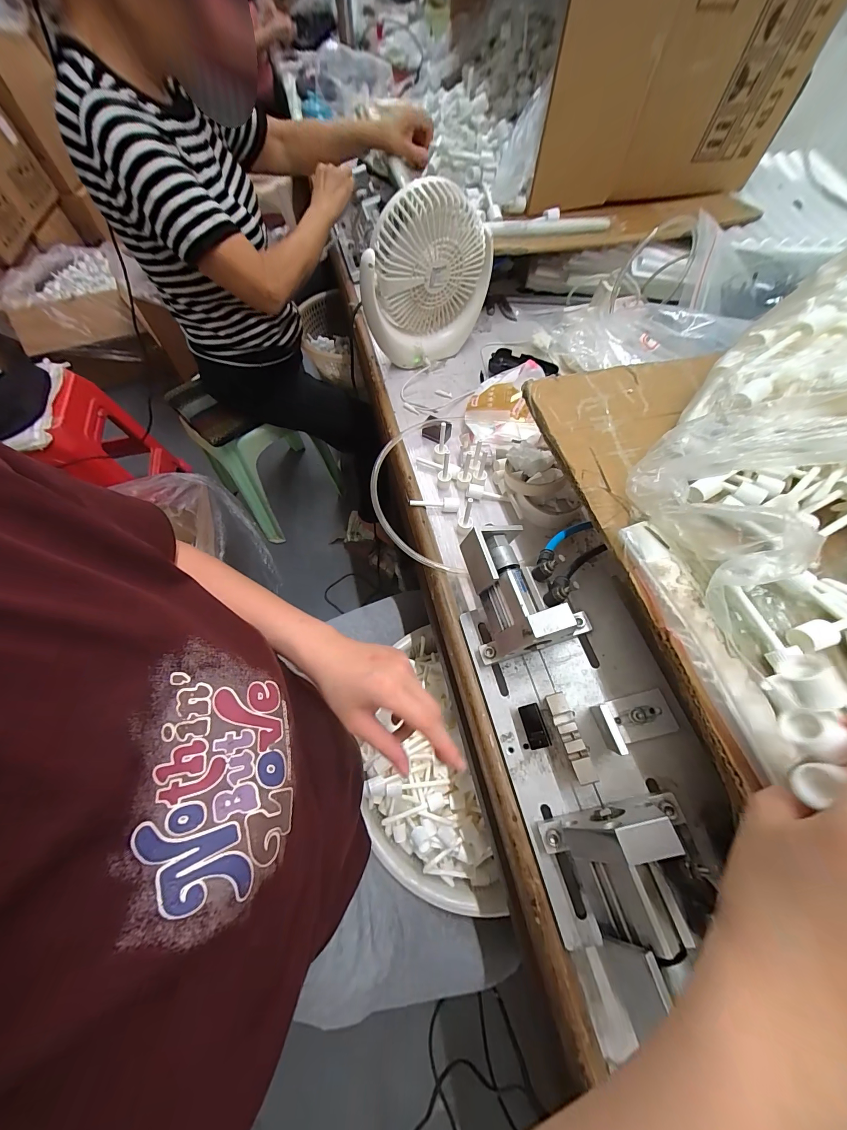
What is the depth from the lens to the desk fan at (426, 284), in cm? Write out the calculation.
Edges: (425, 176), (425, 367)
Physical size across the view ≈ 28.6 cm
Size in the image = 367 - 176 = 191 px
Focal length ≈ 360 px
Distance = focal length * physical size / size in the image = 360 * 28.6 / 191 = 53.9 cm
